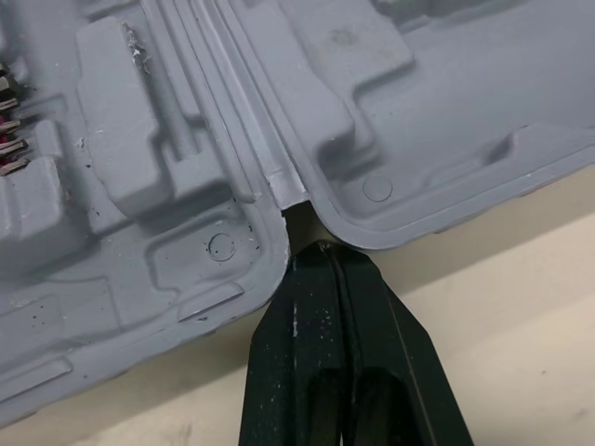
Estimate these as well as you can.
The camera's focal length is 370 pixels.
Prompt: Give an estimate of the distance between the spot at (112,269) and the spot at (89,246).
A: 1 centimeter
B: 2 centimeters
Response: A: 1 centimeter

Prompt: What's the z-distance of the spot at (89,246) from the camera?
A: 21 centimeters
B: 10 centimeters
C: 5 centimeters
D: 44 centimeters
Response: B: 10 centimeters

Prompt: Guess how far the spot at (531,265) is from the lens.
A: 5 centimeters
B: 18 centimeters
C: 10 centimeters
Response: C: 10 centimeters

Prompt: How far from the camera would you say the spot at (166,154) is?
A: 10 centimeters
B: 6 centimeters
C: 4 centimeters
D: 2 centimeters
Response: A: 10 centimeters

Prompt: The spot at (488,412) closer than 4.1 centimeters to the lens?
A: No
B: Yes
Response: A: No

